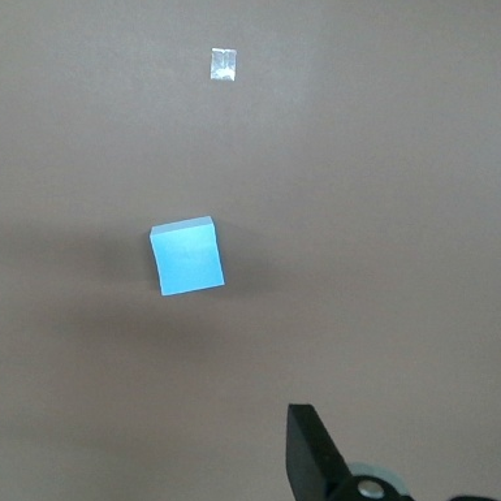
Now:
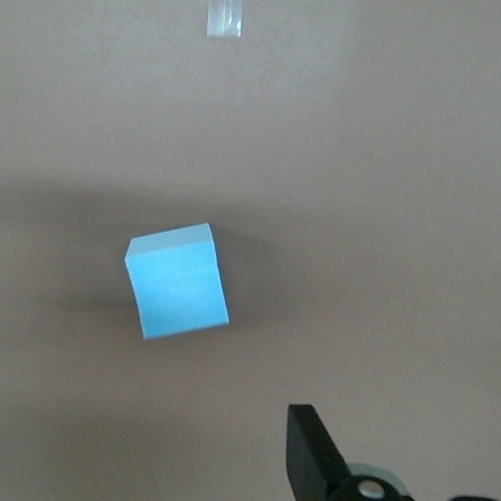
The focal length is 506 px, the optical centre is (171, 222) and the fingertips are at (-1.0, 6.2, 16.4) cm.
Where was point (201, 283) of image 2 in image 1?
[204, 255]
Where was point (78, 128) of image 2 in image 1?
[114, 144]
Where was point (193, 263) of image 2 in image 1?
[198, 241]
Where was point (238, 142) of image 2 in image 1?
[233, 156]
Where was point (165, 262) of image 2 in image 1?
[179, 239]
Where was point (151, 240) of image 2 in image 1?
[167, 226]
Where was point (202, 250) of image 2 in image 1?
[205, 231]
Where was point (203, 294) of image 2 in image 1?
[205, 263]
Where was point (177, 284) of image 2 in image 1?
[187, 256]
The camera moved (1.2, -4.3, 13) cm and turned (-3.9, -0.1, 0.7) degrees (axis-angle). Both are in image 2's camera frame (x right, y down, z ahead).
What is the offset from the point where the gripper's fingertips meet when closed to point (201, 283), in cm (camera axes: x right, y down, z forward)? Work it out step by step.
Match in image 1: (204, 255)
Lens distortion: small
Without the rotation = (204, 255) rotated by (3.9, 0.1, -0.7) degrees = (205, 220)
Parallax in y = 220 - 283 = -63 px
Pixels from centre = 220 - 222 = -2 px
Depth = (focal length · move down - pixels from centre · move ahead) / parallax = (506 · (-4.3) - (-2) · 13) / (-63) = (-2175.8 - (-26)) / (-63) = -2149.8 / (-63) = 34.1 cm
Right of the camera = (x - centre x) · depth / focal length = (201 - 171) · 34.1 / 506 = 2.0 cm
Down from the camera = (y - centre y) · depth / focal length = (283 - 222) · 34.1 / 506 = 4.1 cm
From the fingertips = (right, down, depth) - fingertips = (2.0, 4.1, 34.1) - (-1.0, 6.2, 16.4) = (3.0, -2.1, 17.7) cm
Between the fingers? no
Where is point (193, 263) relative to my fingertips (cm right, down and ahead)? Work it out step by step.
Match in image 1: (198, 241)
Lens distortion: small
Without the rotation = (198, 241) rotated by (3.9, 0.1, -0.7) degrees = (199, 206)
Parallax in y = 206 - 263 = -57 px
Pixels from centre = 206 - 222 = -16 px
Depth = (focal length · move down - pixels from centre · move ahead) / parallax = (506 · (-4.3) - (-16) · 13) / (-57) = (-2175.8 - (-208)) / (-57) = -1967.8 / (-57) = 34.5 cm
Right of the camera = (x - centre x) · depth / focal length = (193 - 171) · 34.5 / 506 = 1.5 cm
Down from the camera = (y - centre y) · depth / focal length = (263 - 222) · 34.5 / 506 = 2.8 cm
From the fingertips = (right, down, depth) - fingertips = (1.5, 2.8, 34.5) - (-1.0, 6.2, 16.4) = (2.5, -3.4, 18.1) cm
Between the fingers? no
